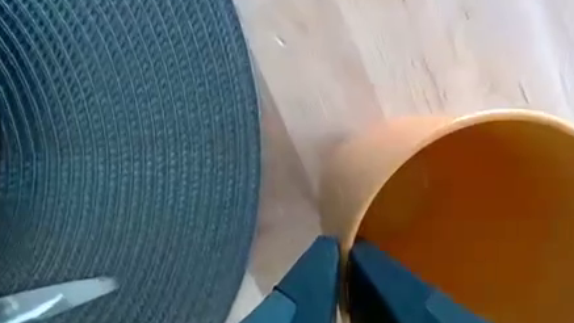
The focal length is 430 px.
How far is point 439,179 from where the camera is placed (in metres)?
0.179

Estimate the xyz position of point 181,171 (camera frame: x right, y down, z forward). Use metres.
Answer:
(-0.047, 0.005, 0.195)

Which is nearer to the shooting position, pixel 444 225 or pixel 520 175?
pixel 520 175

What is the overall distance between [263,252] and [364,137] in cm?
7.2

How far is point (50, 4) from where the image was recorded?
186mm

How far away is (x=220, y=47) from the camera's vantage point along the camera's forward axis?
191 millimetres

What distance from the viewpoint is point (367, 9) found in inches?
7.62

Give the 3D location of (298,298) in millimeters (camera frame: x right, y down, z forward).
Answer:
(2, 23, 69)

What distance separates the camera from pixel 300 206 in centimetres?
20.0

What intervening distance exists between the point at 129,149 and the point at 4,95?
0.055 m

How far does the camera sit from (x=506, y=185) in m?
0.142

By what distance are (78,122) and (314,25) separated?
0.369 feet

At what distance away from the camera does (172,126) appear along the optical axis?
19.3 centimetres

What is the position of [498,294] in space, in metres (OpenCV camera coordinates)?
(0.068, 0.043, 0.132)

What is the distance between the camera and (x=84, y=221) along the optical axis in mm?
195

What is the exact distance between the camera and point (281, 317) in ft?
0.209

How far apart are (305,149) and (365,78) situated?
0.140 feet

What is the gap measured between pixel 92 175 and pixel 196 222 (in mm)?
50

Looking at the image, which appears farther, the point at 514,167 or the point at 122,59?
the point at 122,59
